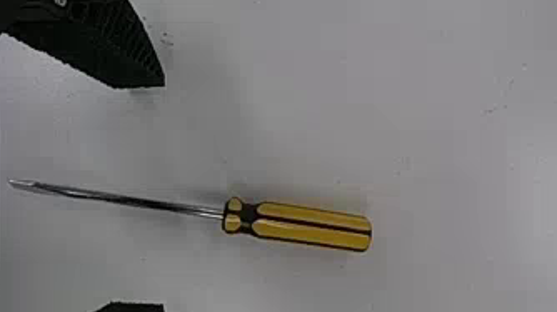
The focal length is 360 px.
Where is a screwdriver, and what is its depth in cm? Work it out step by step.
Pixel: (272, 221)
Edges: (10, 184), (370, 234)
Size in the image = sqrt((370 - 10)**2 + (234 - 184)**2) = 363 px
Real size ~ 18.5 cm
Depth = focal length * real size / size in the image = 360 * 18.5 / 363 = 18.3 cm
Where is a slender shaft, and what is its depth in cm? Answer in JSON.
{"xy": [30, 186], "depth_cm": 18.0}
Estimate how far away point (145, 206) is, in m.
0.185
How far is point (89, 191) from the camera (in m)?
0.184
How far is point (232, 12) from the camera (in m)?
0.177
